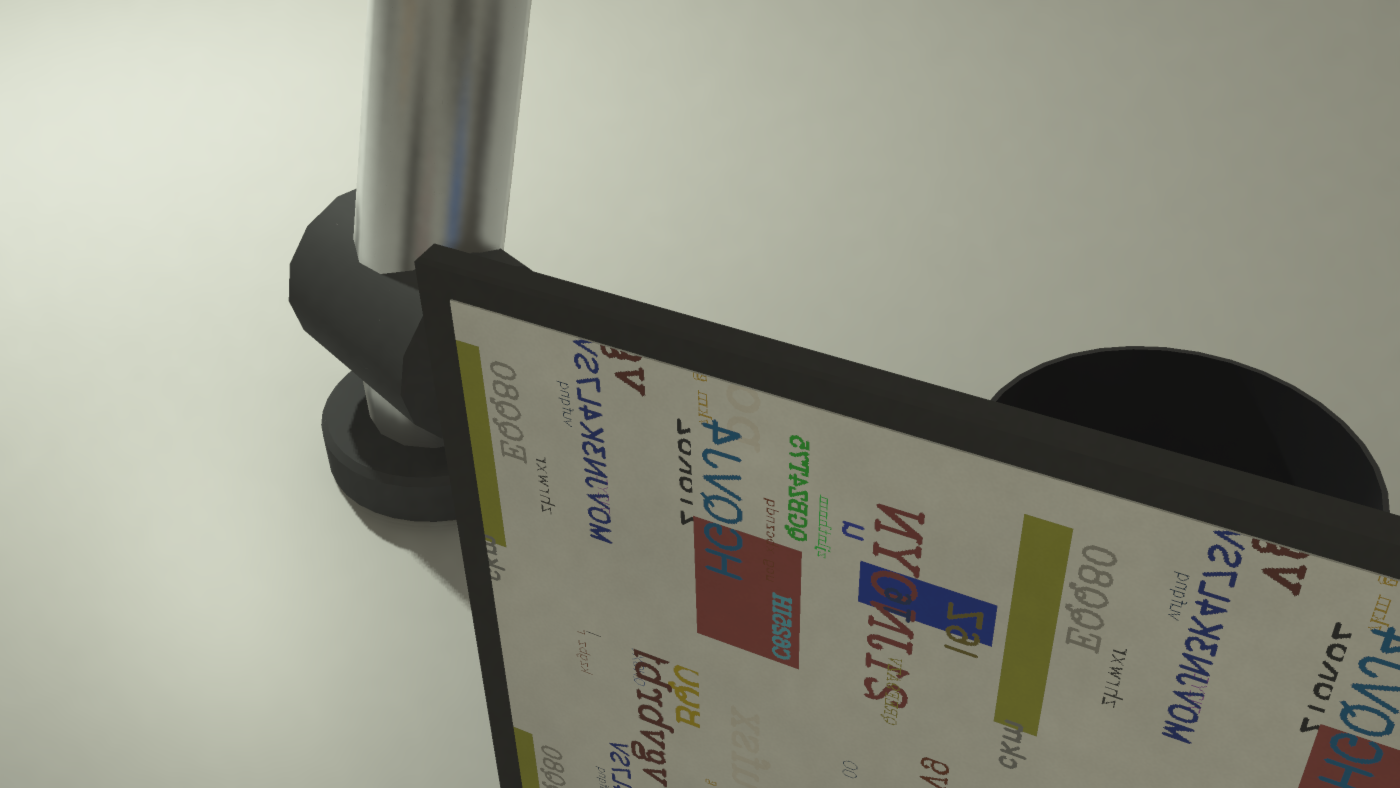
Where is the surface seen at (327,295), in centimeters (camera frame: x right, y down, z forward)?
(-20.7, -5.5, 88.8)

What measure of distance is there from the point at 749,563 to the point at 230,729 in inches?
20.67

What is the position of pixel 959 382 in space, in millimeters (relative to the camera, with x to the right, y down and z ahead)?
(166, -7, 1022)

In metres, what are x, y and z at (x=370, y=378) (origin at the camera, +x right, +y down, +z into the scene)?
(-0.183, -0.009, 0.886)

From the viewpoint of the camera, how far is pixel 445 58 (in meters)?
0.802

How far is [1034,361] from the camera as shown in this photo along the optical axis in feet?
3.402

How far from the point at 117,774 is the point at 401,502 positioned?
213 mm

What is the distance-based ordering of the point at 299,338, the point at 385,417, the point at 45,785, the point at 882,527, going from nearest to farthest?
the point at 882,527 < the point at 45,785 < the point at 385,417 < the point at 299,338

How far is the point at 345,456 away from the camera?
0.928 meters

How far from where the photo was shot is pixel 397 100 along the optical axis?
0.817 meters

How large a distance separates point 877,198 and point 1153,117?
255 mm

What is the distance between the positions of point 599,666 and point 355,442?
53.7cm

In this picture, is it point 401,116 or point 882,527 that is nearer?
point 882,527

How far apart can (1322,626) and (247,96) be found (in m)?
1.175

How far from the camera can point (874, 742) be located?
395 mm

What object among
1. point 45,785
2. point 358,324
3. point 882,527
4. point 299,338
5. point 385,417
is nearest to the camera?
point 882,527

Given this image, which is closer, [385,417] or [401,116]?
[401,116]

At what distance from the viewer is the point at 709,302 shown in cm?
109.4

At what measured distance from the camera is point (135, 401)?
1025 millimetres

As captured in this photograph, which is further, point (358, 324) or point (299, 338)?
point (299, 338)

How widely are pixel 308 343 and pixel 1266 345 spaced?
2.074ft

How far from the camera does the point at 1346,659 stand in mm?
312

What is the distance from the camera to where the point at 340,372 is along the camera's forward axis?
1.044m
